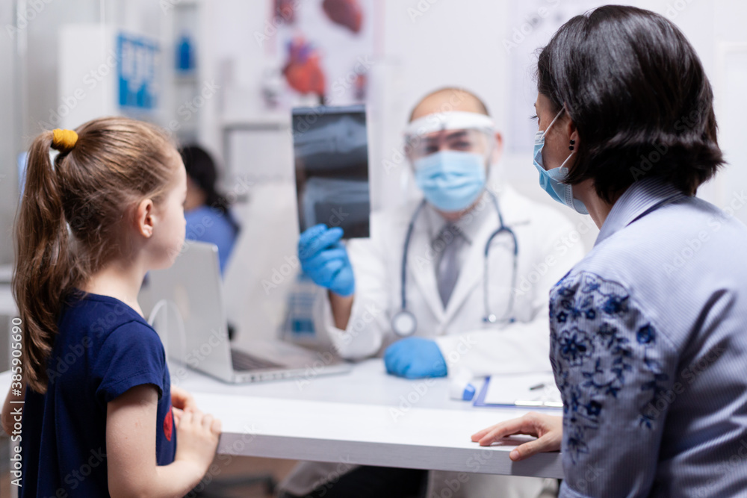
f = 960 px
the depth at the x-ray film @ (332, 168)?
Roughly 165 cm from the viewpoint.
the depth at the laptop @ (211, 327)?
Roughly 161 cm from the viewpoint.
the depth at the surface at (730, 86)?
Roughly 188 cm from the viewpoint.
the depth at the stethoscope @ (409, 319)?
Roughly 180 cm from the viewpoint.
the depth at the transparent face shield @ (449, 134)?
Roughly 181 cm from the viewpoint.
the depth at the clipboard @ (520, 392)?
Roughly 150 cm from the viewpoint.
